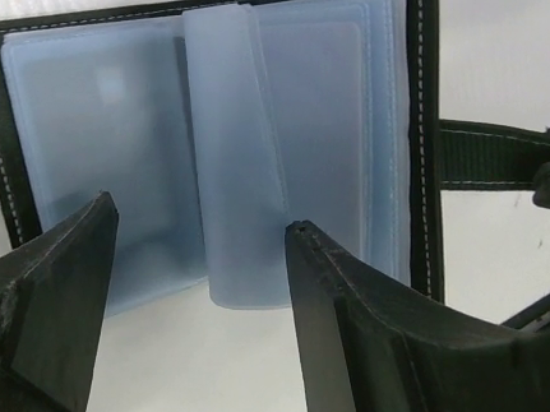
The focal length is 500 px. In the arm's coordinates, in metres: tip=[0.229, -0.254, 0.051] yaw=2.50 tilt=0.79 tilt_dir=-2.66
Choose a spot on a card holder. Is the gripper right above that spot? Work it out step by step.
Card holder: at (95, 100)
Where the gripper would land: (171, 210)
Gap right in the picture: about -0.024 m
Gap up in the picture: about 0.039 m
Picture right, in the arm's axes = (cos(yaw), sin(yaw)) = (cos(2.50), sin(2.50)) = (-0.801, 0.598)
Picture up, in the arm's axes = (-sin(yaw), cos(yaw)) = (-0.598, -0.801)
Move = gap right * picture right + gap up * picture up = -0.024 * (-0.801, 0.598) + 0.039 * (-0.598, -0.801) = (-0.004, -0.046) m
Target = tip + move = (0.229, -0.254) + (-0.004, -0.046) = (0.225, -0.300) m
Distance to move = sqrt((-0.004)^2 + (-0.046)^2) = 0.046 m
Lined up (within 0.02 m)? 0.046 >= 0.02, so no
